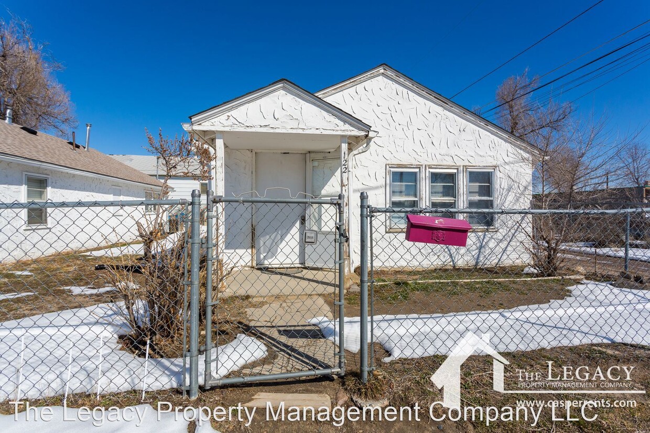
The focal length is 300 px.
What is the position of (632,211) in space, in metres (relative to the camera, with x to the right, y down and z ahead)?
(2.76, -0.05, 2.67)

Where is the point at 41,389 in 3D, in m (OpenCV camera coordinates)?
(-2.13, 1.30, 2.23)

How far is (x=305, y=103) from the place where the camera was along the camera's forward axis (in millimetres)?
5145

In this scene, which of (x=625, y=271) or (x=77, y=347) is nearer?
(x=77, y=347)

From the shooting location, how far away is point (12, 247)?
311 inches

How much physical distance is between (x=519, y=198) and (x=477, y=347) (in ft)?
19.9

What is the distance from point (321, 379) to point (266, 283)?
2924 mm

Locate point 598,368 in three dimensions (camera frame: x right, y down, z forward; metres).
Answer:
(2.48, 1.38, 2.70)

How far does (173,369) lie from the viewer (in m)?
2.50

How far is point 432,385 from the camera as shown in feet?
7.99

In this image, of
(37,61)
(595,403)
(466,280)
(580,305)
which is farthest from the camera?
(37,61)

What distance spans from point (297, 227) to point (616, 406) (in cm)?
539

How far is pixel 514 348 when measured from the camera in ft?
10.1

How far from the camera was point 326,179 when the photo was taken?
257 inches

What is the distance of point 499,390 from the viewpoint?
2383 mm

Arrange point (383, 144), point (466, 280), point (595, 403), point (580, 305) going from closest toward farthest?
point (595, 403), point (580, 305), point (466, 280), point (383, 144)

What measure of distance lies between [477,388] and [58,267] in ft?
30.1

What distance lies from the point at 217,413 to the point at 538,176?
10344 mm

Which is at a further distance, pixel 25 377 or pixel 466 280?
pixel 466 280

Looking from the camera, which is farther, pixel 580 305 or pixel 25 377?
pixel 580 305

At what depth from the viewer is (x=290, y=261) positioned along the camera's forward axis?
6590 mm

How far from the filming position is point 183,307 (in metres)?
2.94

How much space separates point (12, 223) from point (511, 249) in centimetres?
1294
